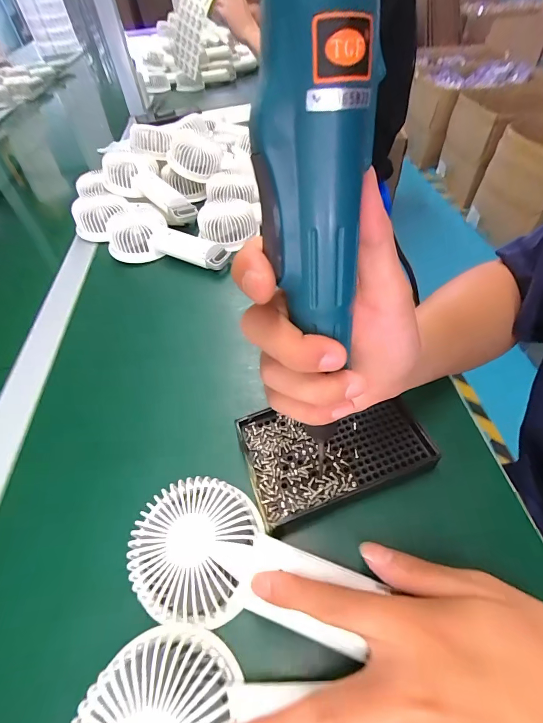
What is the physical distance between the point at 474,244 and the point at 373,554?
73.99 inches

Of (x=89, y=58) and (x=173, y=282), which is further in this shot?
(x=89, y=58)

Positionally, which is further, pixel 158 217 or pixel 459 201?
pixel 459 201

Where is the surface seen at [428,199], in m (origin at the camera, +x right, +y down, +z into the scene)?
(0.704, -0.727, 1.504)

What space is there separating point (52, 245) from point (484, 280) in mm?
1341

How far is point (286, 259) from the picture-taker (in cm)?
14.0

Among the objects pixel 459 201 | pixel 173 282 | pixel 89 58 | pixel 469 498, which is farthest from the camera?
pixel 459 201

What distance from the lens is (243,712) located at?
0.537 ft

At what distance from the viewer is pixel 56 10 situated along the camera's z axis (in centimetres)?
121.0

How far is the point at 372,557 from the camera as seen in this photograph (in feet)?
0.652

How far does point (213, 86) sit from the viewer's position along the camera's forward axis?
0.971m

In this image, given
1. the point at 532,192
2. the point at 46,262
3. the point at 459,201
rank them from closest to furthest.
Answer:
the point at 46,262 < the point at 532,192 < the point at 459,201

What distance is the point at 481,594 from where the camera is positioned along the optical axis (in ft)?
0.552

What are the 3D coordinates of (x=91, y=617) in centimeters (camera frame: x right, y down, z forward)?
(-11.7, 16.6, 21.7)

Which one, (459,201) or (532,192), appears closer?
(532,192)

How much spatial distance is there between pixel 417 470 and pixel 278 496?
0.352 feet

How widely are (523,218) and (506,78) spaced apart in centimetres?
97.5

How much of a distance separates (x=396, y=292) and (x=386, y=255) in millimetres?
19

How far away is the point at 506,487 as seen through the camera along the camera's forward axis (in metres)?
0.261

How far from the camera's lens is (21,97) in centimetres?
98.3

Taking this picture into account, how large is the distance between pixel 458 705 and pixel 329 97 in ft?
0.795

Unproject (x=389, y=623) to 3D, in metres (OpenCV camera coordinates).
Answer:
(0.060, 0.132, 0.168)

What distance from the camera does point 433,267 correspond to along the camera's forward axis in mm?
1665
